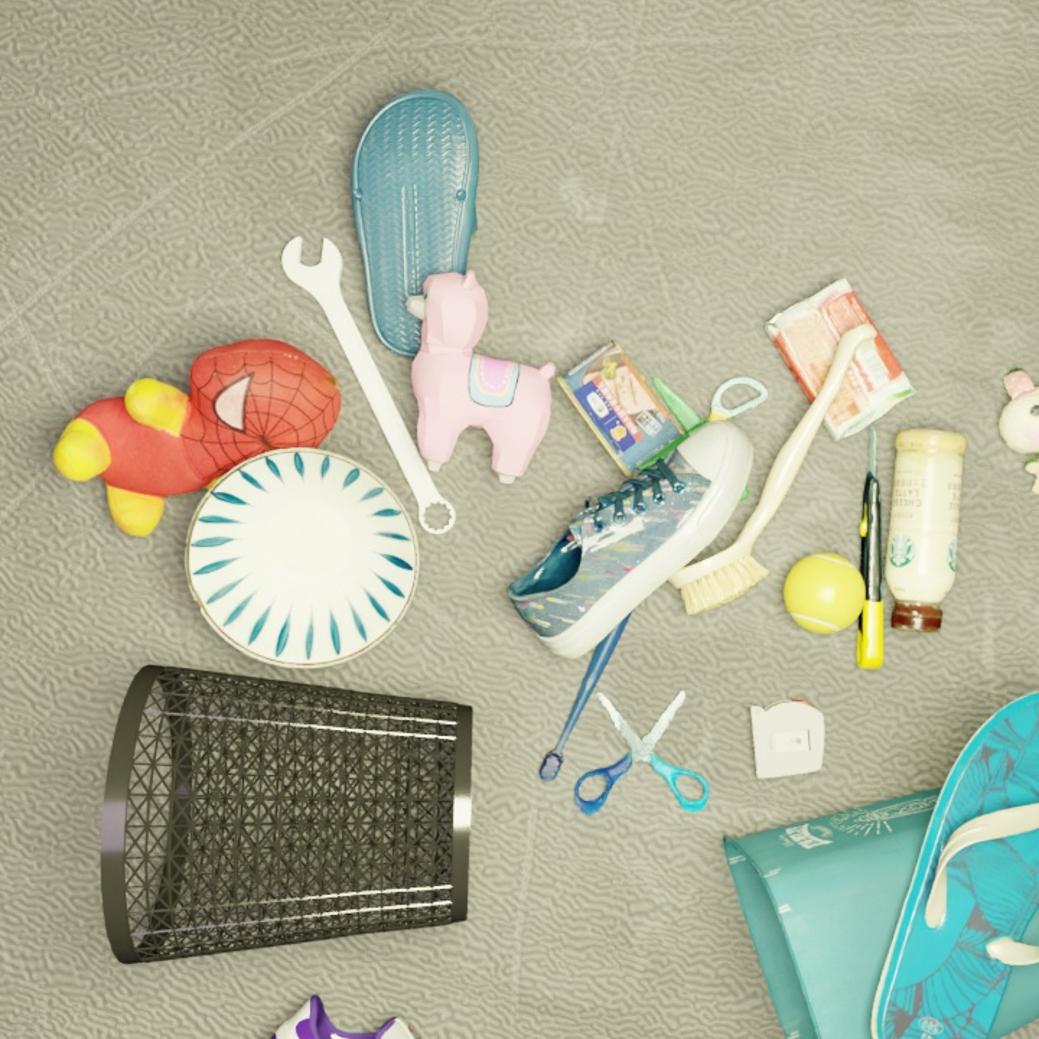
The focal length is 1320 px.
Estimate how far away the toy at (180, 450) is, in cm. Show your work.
Opposite edges: (71, 479), (309, 355)
Actual size across the view: about 21.1 cm
Size in pixels = sqrt((309 - 71)^2 + (479 - 355)^2) = 268 px
Depth = focal length * actual size / size in pixels = 1320 * 21.1 / 268 = 103.9 cm
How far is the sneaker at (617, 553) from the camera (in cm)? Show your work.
Opposite edges: (531, 628), (748, 437)
Actual size across the view: about 22.8 cm
Size in pixels = sqrt((748 - 531)^2 + (628 - 437)^2) = 289 px
Depth = focal length * actual size / size in pixels = 1320 * 22.8 / 289 = 104.1 cm
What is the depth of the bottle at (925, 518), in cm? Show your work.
Opposite edges: (932, 429), (916, 631)
Actual size across the view: about 16.4 cm
Size in pixels = sqrt((932 - 916)^2 + (631 - 429)^2) = 203 px
Depth = focal length * actual size / size in pixels = 1320 * 16.4 / 203 = 106.6 cm
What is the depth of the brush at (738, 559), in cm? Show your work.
Opposite edges: (875, 330), (683, 603)
Actual size across the view: about 26.7 cm
Size in pixels = sqrt((875 - 683)^2 + (603 - 330)^2) = 334 px
Depth = focal length * actual size / size in pixels = 1320 * 26.7 / 334 = 105.5 cm
